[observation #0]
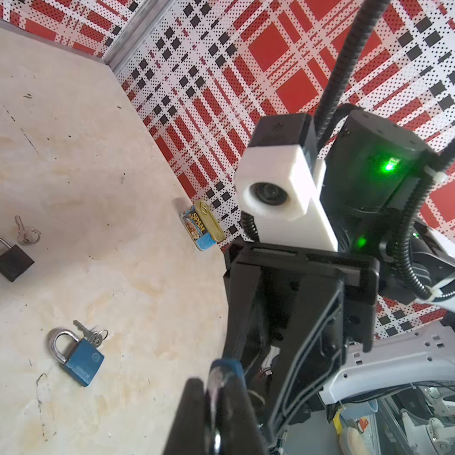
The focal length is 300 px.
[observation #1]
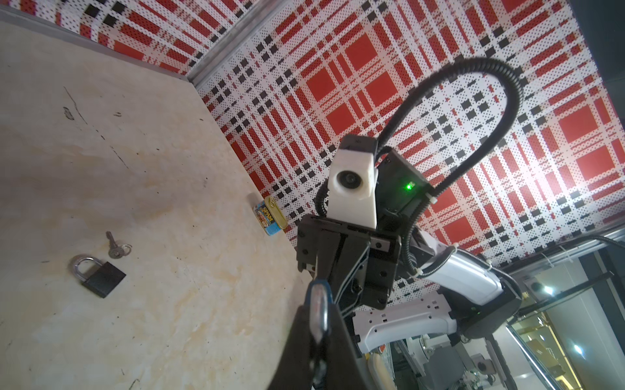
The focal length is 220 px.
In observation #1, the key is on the left.
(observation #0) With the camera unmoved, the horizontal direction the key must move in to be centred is right.
